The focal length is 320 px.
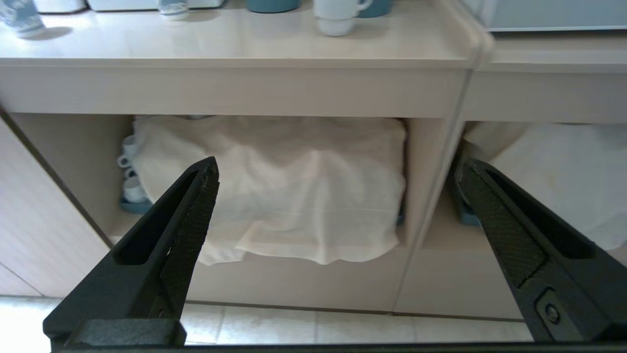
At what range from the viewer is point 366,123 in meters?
0.827

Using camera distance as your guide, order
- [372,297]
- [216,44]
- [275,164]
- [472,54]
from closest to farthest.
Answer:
[472,54] → [216,44] → [275,164] → [372,297]

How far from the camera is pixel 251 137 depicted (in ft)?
2.644

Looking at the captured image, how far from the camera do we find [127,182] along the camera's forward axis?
2.934 ft

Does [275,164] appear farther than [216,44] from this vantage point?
Yes

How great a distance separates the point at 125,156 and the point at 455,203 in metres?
0.943

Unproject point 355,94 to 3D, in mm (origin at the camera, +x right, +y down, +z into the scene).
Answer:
(67, -136, 521)

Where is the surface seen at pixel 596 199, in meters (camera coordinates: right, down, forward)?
(0.649, 0.051, 0.731)

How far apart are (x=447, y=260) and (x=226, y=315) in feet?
2.489

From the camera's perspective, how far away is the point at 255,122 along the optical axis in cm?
84.8

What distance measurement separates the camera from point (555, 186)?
2.412ft

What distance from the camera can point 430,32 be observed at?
54.9cm

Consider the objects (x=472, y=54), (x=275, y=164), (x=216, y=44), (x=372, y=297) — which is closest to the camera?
(x=472, y=54)

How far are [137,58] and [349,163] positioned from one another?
0.478 meters

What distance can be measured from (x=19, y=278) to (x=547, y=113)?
1.522 metres

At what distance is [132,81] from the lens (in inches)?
20.87

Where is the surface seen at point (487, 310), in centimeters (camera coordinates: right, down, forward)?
(55.0, 42.3, 101.1)

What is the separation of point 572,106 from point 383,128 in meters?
0.383

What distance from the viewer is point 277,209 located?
82.5cm

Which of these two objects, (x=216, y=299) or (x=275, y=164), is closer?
(x=275, y=164)

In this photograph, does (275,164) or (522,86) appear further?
(275,164)

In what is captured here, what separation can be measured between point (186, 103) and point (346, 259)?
1.732 ft

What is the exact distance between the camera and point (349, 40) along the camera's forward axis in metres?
0.532
